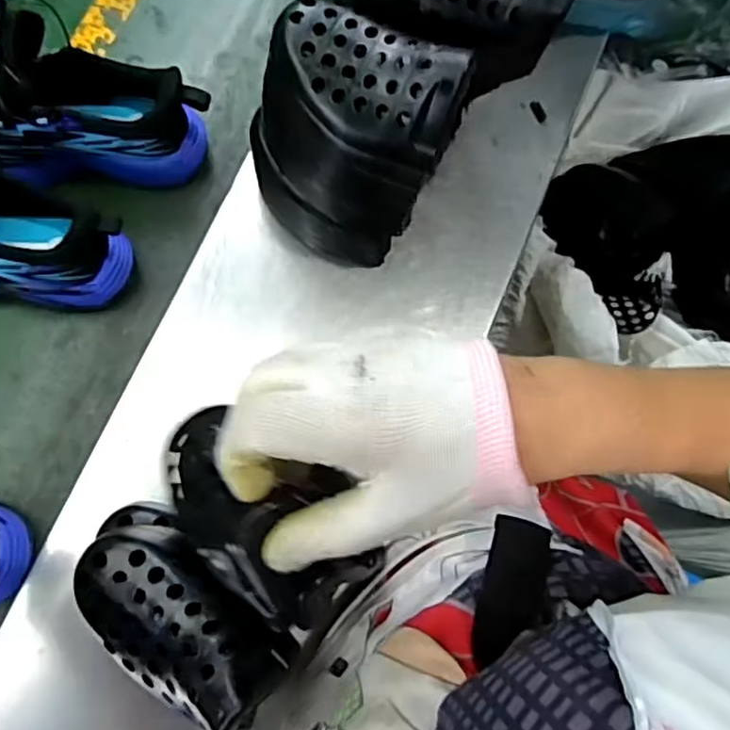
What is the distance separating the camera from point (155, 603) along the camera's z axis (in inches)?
13.34

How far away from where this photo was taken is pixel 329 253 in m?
0.53

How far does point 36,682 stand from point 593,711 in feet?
1.28

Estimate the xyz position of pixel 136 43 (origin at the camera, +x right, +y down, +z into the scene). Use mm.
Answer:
(-202, -283, 575)

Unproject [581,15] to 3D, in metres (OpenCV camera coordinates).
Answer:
(0.187, -0.301, 0.576)

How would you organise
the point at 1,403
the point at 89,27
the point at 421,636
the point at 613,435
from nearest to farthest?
the point at 613,435, the point at 421,636, the point at 1,403, the point at 89,27

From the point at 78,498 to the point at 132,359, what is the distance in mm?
111

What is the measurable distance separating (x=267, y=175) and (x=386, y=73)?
14.4 cm

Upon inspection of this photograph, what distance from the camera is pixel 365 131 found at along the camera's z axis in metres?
0.40

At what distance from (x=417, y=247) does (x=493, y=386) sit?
0.32 meters

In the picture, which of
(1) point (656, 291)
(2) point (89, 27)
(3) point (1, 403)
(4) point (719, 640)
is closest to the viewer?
(4) point (719, 640)

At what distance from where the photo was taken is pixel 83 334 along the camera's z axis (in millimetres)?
514

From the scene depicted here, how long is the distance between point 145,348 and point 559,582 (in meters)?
0.34

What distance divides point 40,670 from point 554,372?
1.329 ft

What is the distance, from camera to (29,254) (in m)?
0.44

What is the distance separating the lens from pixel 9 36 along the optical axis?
1.364 ft

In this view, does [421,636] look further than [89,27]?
No

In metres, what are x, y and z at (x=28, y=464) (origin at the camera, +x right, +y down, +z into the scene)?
(-0.255, 0.076, 0.483)

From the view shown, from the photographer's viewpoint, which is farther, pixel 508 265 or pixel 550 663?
pixel 508 265

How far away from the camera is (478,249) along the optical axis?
53.8 cm

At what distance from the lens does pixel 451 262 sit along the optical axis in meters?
0.53

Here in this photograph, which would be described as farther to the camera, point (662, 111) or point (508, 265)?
point (662, 111)

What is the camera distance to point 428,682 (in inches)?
12.98
